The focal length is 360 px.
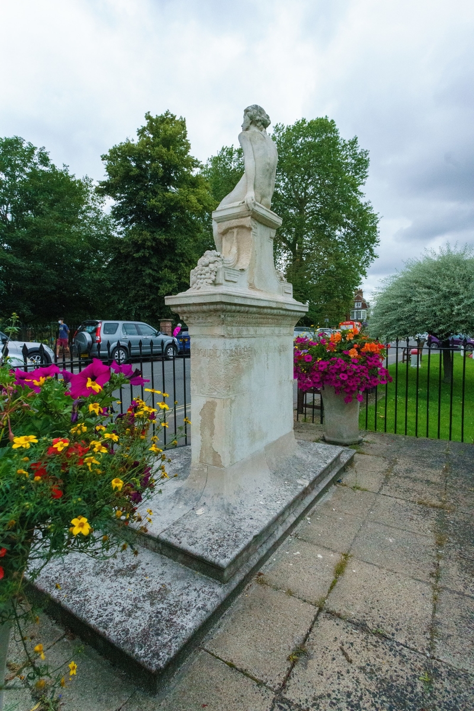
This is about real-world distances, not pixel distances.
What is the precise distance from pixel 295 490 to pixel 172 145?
21565mm

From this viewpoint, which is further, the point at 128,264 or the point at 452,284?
the point at 128,264

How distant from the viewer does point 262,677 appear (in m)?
1.58

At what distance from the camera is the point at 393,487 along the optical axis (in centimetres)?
345

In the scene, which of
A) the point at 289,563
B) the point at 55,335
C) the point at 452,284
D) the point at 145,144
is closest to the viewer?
the point at 289,563

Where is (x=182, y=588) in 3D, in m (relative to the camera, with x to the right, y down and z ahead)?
(-0.30, 1.29, 1.99)

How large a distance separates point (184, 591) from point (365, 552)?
49.9 inches

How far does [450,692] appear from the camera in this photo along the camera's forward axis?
1.53m

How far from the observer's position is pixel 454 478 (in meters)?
3.63

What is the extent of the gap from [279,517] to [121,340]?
10456 mm

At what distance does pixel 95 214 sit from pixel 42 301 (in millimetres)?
6733

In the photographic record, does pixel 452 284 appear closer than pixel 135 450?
No

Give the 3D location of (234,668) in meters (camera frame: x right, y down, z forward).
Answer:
(-0.01, 1.42, 1.63)

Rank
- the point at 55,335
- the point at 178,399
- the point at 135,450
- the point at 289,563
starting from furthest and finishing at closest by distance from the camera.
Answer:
the point at 55,335, the point at 178,399, the point at 289,563, the point at 135,450

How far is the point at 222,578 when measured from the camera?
2020mm

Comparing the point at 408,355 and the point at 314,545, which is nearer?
the point at 314,545

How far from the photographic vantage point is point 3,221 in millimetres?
20062

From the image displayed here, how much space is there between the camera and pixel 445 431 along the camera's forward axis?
6223mm

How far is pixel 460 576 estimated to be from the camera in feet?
7.28

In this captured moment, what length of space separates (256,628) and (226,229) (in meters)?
2.88

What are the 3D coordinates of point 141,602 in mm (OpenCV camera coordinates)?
(-499, 1291, 1878)

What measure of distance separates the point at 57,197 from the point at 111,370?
24.5 metres

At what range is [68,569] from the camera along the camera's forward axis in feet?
7.04
